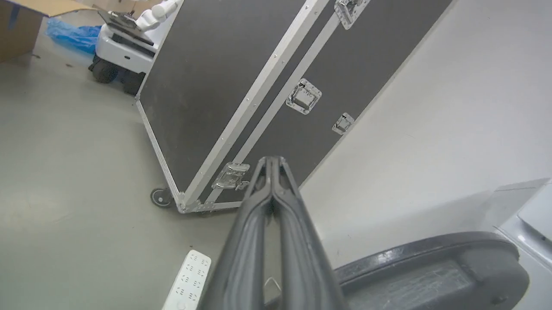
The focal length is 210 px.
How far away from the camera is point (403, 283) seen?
0.535 ft

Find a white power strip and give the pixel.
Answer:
(187,280)

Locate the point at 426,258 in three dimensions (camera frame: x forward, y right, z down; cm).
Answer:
(16.9, 12.5, 9.0)

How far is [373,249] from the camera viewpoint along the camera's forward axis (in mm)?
1011

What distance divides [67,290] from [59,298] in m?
0.024

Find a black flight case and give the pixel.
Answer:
(241, 77)

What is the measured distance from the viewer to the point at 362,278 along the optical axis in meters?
0.163

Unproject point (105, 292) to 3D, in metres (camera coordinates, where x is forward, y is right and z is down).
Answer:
(0.577, -0.490, 0.409)

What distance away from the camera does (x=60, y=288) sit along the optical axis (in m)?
0.521

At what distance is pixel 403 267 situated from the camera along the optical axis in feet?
0.541

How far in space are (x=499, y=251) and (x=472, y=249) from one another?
0.033 meters

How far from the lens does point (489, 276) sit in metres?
0.166

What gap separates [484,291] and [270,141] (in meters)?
0.748

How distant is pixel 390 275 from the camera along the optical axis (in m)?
0.164

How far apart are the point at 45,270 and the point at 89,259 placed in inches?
4.11

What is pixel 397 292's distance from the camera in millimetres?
160
